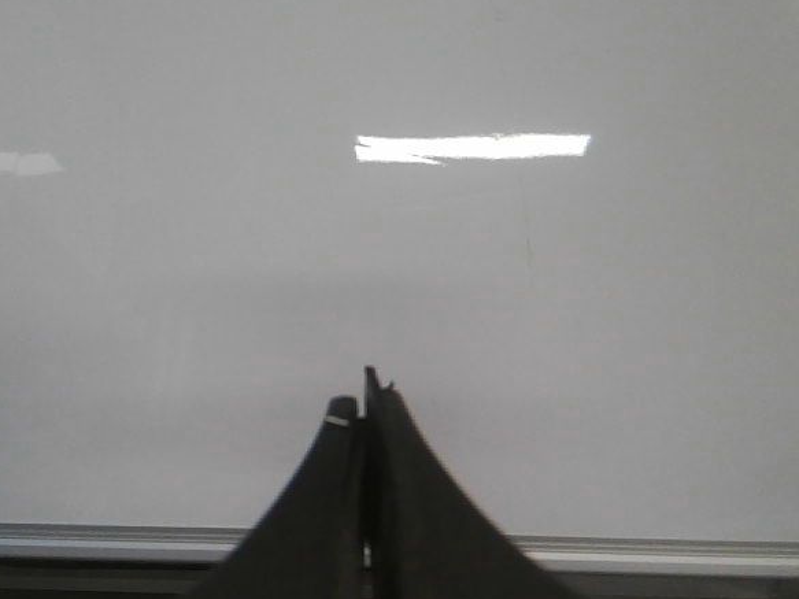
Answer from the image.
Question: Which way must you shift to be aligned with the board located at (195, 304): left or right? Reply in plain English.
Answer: left

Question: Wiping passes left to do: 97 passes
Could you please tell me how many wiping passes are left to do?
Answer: There are 97 passes left to do.

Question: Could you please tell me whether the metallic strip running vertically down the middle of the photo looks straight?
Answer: The metallic strip looks straight, but it runs horizontally along the bottom of the photo, not vertically down the middle.

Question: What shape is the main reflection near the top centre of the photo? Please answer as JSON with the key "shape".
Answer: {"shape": "long thin strip"}

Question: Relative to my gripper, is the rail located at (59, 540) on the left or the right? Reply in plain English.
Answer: The answer is left.

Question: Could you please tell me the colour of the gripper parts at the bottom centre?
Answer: Black or very dark grey

